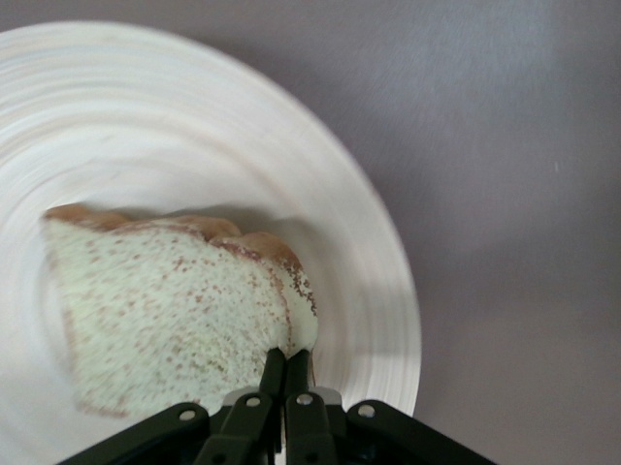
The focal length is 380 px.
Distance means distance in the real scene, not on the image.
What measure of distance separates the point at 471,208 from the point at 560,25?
91 mm

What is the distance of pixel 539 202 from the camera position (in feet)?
0.621

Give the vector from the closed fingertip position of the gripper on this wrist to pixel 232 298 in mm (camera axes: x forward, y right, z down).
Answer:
(-6, -23, -32)

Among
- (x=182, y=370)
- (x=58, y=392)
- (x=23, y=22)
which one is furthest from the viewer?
(x=58, y=392)

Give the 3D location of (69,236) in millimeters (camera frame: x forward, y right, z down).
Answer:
(171, -112, 1)

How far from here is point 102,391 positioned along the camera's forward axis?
0.585 feet

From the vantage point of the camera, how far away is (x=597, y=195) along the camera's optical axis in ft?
0.610

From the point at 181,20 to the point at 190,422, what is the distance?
0.182 metres

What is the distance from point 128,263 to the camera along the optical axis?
0.167 meters

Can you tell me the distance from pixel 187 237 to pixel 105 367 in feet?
0.256

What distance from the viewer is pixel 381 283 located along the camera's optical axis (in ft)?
0.533

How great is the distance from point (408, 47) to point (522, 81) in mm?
57

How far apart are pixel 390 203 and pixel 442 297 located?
2.36 inches

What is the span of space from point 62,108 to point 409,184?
172mm

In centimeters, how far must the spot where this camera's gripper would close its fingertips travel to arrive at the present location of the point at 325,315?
3.1

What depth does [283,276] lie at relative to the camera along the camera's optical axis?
0.154 m

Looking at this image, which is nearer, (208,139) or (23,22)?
(208,139)

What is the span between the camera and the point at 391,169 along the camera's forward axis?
7.56 inches

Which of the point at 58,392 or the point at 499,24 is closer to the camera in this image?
the point at 499,24

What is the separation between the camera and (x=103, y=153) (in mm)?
186

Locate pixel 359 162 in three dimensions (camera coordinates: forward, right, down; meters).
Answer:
(0.193, 0.024, -0.037)

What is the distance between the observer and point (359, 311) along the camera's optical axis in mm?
169

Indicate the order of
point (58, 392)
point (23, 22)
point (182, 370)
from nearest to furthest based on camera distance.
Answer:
point (182, 370) < point (23, 22) < point (58, 392)

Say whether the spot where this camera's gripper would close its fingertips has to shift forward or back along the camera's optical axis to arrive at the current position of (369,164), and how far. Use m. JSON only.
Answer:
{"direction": "forward", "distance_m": 0.029}

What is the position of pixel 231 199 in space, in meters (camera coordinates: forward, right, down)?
(0.185, -0.040, -0.017)

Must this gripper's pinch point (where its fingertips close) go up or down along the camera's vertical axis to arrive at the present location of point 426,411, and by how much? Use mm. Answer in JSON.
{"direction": "down", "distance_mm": 46}
